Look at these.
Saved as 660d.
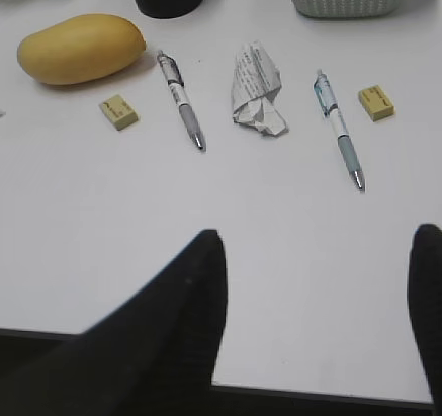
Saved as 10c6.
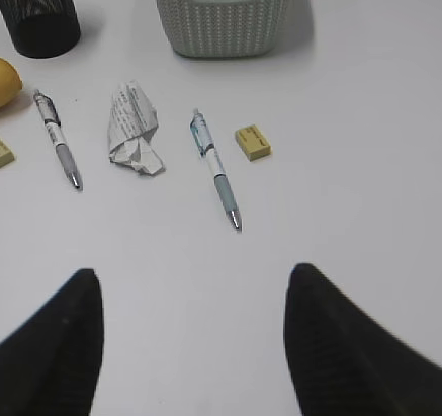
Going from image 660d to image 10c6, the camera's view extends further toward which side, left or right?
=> right
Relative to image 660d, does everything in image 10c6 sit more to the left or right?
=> left
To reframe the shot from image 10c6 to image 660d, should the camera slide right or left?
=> left
